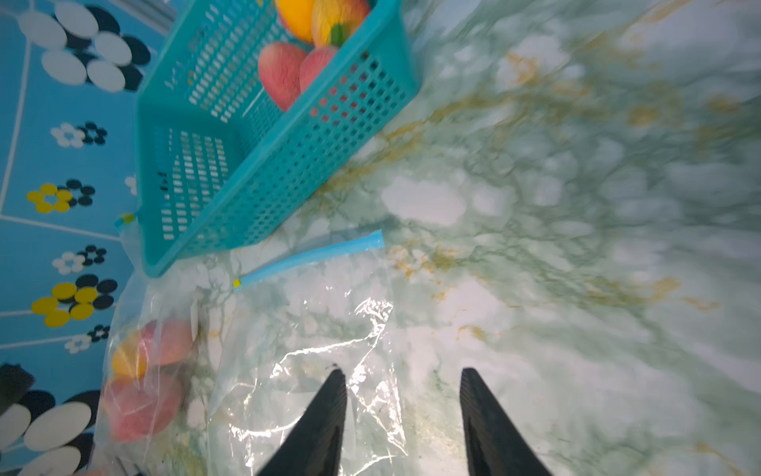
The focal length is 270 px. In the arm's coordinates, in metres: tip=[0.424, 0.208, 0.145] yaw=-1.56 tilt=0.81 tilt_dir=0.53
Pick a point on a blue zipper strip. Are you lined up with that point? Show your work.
Blue zipper strip: pixel (366, 243)
Where the gripper would land, going straight down: (473, 336)
Offset right in the image ≈ -0.093 m
Offset up in the image ≈ 0.074 m
Image right, in the arm's axes = (cos(yaw), sin(yaw)) = (cos(-1.56), sin(-1.56)) = (0.011, -1.000)
Image up, in the arm's axes = (-sin(yaw), cos(yaw)) = (1.000, 0.011)
Move = offset right * image right + offset up * image up = -0.093 * (0.011, -1.000) + 0.074 * (1.000, 0.011) = (0.073, 0.094) m
Target = tip + move = (0.424, 0.208) + (0.073, 0.094) = (0.497, 0.302) m
Distance to move = sqrt(0.073^2 + 0.094^2) = 0.119 m
Lined up (within 0.02 m)? 0.119 >= 0.02, so no
